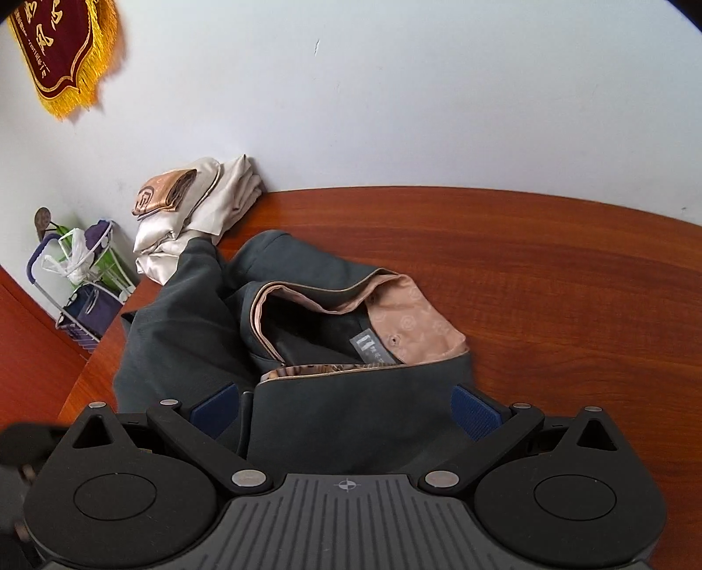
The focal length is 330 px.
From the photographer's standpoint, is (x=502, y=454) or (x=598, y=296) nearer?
(x=502, y=454)

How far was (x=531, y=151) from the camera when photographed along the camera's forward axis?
0.334 m

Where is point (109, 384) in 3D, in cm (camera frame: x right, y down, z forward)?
(-40.9, 13.0, 43.5)

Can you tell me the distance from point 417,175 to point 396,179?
1.53 inches

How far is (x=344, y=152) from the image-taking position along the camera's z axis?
1.540ft

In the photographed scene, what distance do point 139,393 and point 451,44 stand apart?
1.540ft

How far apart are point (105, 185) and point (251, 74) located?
0.865 meters

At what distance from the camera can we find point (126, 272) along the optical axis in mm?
1277

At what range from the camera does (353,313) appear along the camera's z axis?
0.357 meters

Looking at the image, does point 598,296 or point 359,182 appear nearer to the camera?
point 598,296

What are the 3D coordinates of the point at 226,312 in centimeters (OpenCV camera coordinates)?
(-13.3, 0.5, 33.6)

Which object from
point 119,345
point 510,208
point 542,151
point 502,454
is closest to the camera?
point 502,454

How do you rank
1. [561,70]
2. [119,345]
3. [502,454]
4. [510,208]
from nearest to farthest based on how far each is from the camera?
[502,454] → [561,70] → [510,208] → [119,345]

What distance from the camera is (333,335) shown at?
0.345 m

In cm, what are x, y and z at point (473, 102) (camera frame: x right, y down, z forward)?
(15.1, -25.0, 31.9)

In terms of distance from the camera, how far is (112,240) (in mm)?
1119

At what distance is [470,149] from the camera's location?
377 mm

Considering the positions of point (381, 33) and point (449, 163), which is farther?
point (449, 163)

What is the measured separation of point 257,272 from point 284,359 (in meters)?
0.168

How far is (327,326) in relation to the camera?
34.7 centimetres

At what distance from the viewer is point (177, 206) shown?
1.641ft

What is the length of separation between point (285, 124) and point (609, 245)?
1.655ft

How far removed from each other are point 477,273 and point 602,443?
1.023ft
